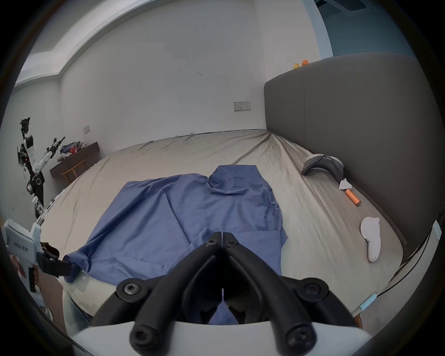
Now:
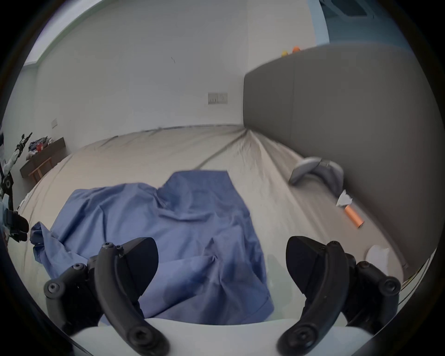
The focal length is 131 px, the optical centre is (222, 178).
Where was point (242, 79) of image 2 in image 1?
[262, 88]
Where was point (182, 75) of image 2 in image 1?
[209, 87]
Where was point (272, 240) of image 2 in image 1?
[287, 205]
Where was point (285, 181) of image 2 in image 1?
[298, 172]
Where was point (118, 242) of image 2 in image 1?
[183, 209]
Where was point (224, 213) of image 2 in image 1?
[255, 189]
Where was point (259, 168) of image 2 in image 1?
[279, 163]
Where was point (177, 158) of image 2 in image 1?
[216, 158]
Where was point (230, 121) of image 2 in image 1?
[254, 126]
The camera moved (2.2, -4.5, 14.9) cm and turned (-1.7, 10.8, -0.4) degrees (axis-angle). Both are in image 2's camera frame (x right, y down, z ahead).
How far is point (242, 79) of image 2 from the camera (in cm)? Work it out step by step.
Match in image 1: (262, 88)
Lens distortion: too large to triangulate
Depth by eye: about 99.6 cm
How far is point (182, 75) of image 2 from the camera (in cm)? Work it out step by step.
Match in image 1: (209, 87)
Lens distortion: too large to triangulate
Depth by eye: about 89.2 cm
